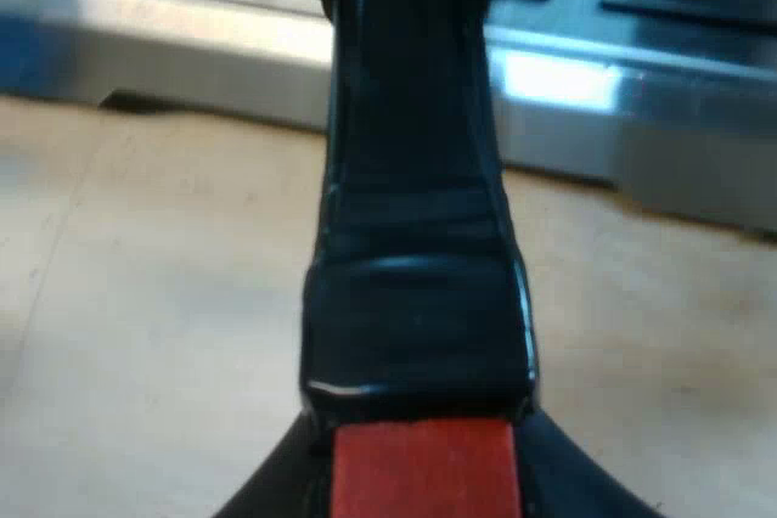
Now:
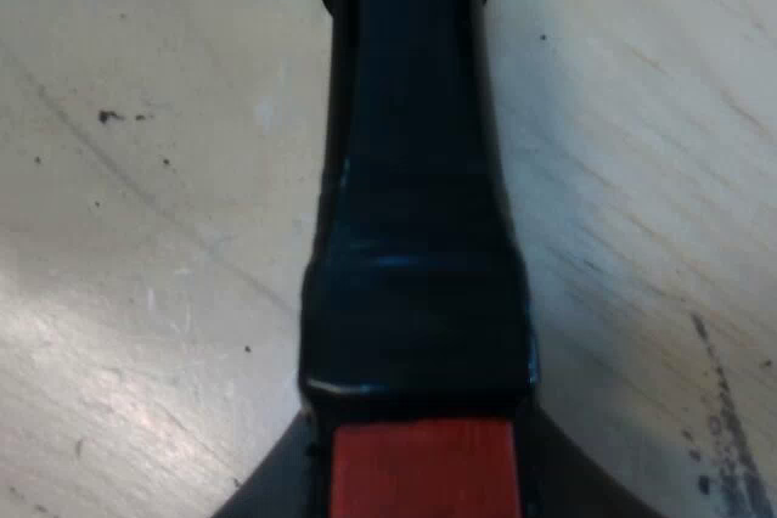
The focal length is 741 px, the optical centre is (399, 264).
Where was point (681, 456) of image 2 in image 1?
out of view
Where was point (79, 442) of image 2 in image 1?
out of view
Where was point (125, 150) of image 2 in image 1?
out of view
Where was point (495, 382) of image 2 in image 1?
on the gripper
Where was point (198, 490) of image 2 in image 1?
out of view
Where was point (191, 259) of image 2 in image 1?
out of view
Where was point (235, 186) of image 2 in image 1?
out of view
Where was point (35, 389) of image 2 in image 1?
out of view
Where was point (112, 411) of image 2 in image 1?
out of view
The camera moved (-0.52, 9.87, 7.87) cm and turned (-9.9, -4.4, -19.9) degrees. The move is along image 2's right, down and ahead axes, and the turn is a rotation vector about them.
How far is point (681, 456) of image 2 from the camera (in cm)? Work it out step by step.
Same point in image 1: out of view, so can't triangulate
Depth by eye ≈ 12.7 cm
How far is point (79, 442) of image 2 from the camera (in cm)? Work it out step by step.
Same point in image 1: out of view, so can't triangulate
Depth by eye ≈ 13.3 cm
